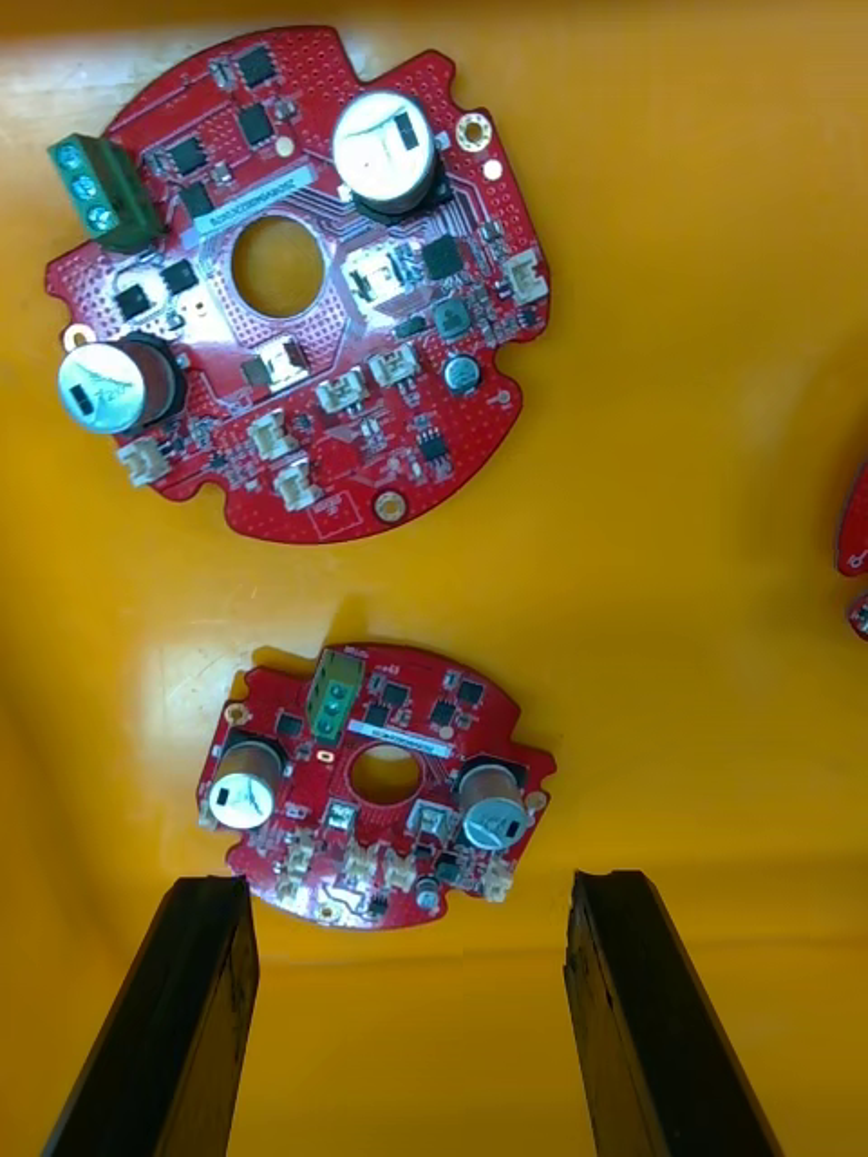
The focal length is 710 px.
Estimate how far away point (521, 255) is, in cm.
12.7
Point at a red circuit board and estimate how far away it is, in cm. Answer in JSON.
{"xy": [212, 331], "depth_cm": 13.7}
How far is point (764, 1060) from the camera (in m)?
0.213
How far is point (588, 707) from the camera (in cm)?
18.8
